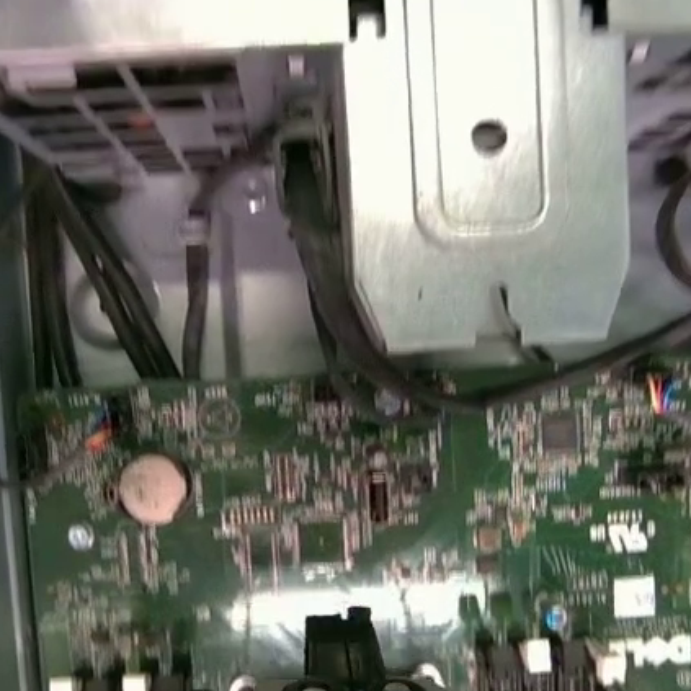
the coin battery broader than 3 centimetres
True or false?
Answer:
false
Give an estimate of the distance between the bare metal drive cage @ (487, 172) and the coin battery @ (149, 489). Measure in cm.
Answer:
12.9
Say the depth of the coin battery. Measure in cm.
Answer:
18.9
